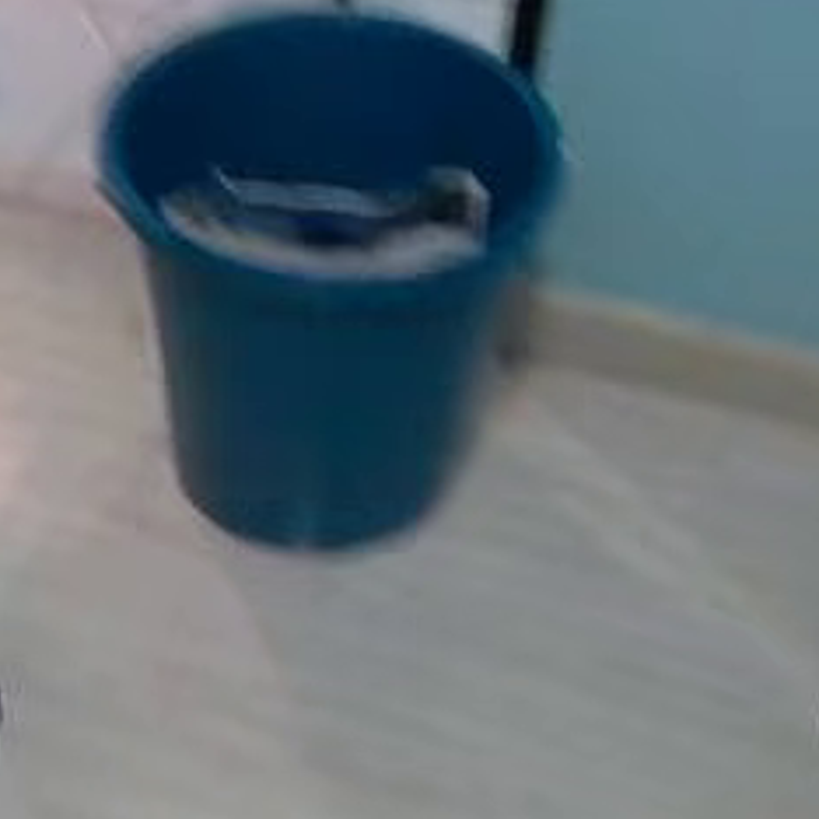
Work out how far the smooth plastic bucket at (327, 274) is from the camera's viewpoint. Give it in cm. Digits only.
78.7
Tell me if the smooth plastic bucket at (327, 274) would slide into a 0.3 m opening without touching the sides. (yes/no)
yes
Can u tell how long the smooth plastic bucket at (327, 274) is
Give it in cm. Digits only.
34.4
